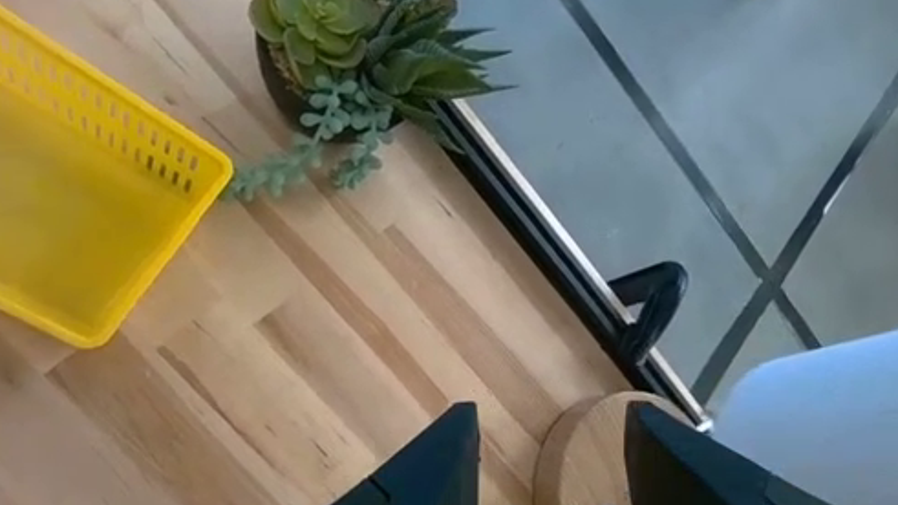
Is the yellow basket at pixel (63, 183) at a distance of less than 25 cm from the tips of the gripper fingers?

no

Is the potted plant at a distance of less than 10 cm from the tips of the gripper fingers?

no

